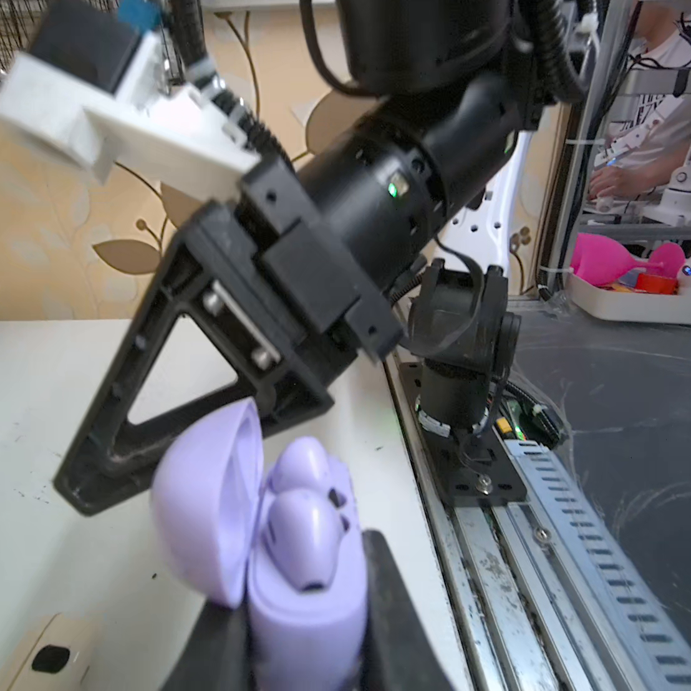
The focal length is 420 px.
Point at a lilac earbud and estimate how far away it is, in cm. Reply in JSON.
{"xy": [304, 531], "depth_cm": 7.5}
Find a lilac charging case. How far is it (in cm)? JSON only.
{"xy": [212, 494], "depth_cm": 7.4}
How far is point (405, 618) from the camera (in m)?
0.069
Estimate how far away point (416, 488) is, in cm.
35.3
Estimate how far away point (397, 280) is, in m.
0.160
